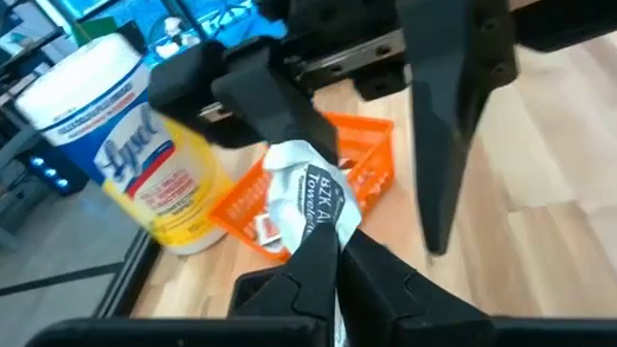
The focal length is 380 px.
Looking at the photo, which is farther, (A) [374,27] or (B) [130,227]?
(B) [130,227]

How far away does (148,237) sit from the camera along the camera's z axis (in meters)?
0.451

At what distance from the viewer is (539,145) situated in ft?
1.036

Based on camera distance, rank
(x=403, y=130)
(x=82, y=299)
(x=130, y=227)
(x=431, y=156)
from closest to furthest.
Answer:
(x=431, y=156) → (x=403, y=130) → (x=82, y=299) → (x=130, y=227)

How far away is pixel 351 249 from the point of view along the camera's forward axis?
88mm

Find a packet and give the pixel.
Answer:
(312,201)

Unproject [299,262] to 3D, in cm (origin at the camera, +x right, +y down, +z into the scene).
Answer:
(-0.2, 1.8, 7.9)

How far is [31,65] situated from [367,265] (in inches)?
181.61

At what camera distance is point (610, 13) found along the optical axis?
13.9 centimetres

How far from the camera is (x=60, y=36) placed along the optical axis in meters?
4.103

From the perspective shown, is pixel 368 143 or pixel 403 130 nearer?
pixel 368 143

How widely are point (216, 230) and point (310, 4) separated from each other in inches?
12.13

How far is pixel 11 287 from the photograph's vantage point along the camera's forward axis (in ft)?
8.265

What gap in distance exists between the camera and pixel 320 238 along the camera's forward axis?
94 millimetres

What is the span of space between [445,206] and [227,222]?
0.268 metres

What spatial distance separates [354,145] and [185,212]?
181 millimetres

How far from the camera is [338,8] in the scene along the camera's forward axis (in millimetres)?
139

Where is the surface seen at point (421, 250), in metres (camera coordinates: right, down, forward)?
(0.086, 0.059, 0.295)
